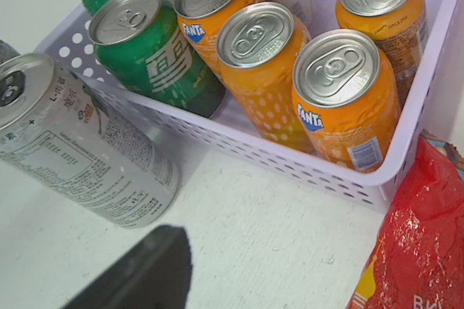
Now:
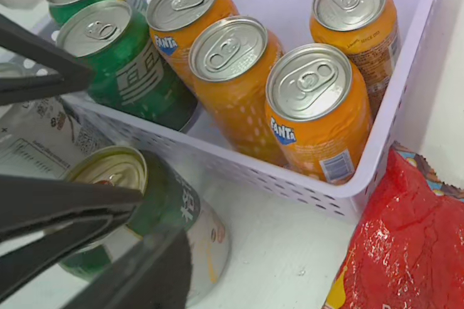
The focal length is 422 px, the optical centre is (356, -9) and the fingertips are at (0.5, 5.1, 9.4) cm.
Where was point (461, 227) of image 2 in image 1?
out of view
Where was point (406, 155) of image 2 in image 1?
[436, 144]
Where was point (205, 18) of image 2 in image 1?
[232, 5]
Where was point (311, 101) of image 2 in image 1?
[339, 88]
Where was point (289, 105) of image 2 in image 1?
[316, 91]
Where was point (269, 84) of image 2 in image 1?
[295, 70]
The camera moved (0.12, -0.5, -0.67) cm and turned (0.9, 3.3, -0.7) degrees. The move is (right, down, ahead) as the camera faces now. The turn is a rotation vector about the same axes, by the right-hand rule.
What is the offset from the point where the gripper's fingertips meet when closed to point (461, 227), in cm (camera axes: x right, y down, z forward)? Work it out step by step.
Match in image 1: out of view, so can't triangulate
Estimated depth: about 26.3 cm
Right of the camera: about 6.5 cm
Down from the camera: about 13.7 cm
From the fingertips = (right, down, depth) - fingertips = (6.5, 13.7, 26.3) - (0.5, 5.1, 9.4) = (6.0, 8.6, 16.9) cm
Would the fingertips close on that exact spot? no
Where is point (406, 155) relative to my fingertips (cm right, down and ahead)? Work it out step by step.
Match in image 1: (436, 144)
Lens distortion: small
Corrected for the turn = (436, 144) rotated by (-0.9, -3.3, 0.7) degrees = (410, 151)
Parallax in x = 410 - 406 = 4 px, too small to triangulate
Estimated depth: about 29.4 cm
Right of the camera: about 3.5 cm
Down from the camera: about 10.7 cm
From the fingertips = (right, down, depth) - fingertips = (3.5, 10.7, 29.4) - (0.5, 5.1, 9.4) = (3.0, 5.6, 20.0) cm
Would the fingertips close on that exact spot? no
